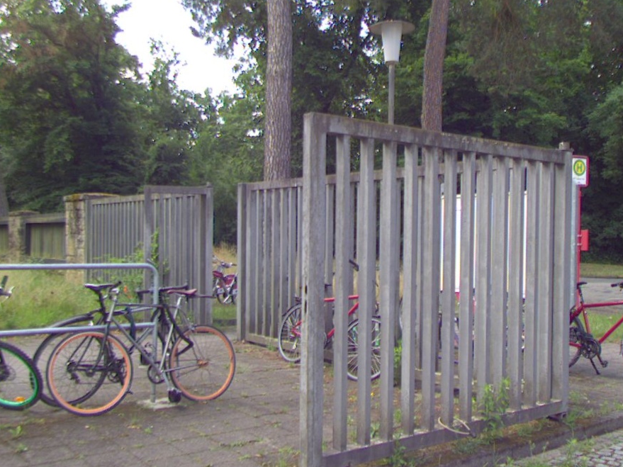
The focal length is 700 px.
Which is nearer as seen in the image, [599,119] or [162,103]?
[599,119]

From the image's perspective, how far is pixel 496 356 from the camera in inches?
246

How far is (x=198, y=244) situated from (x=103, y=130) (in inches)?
1551

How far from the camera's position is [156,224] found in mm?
12131

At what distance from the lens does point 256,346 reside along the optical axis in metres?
9.04

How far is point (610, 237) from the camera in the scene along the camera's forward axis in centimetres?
4214

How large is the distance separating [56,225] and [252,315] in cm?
1022

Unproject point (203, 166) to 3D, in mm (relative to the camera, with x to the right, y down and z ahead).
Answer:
(-7256, -4281, 47631)

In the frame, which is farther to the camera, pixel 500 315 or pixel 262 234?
pixel 262 234

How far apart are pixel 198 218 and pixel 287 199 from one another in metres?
2.15

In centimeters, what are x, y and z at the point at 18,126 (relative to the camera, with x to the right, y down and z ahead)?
(-1988, -695, 4852)

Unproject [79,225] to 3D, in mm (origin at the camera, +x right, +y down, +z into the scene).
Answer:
(-4892, -145, 14997)

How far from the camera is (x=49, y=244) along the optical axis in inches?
727

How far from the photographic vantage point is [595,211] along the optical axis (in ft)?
146

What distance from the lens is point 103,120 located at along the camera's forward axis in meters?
47.7

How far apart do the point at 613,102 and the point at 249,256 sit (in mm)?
33499

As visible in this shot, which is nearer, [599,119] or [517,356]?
[517,356]

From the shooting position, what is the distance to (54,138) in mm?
44859

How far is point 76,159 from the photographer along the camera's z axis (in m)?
52.1

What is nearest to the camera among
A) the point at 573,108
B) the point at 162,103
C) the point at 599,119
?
the point at 599,119

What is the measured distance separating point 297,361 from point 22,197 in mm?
43457

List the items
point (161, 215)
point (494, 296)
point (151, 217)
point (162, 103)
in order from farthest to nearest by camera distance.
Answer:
point (162, 103) > point (161, 215) > point (151, 217) > point (494, 296)

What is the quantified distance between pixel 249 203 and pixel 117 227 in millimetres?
4881
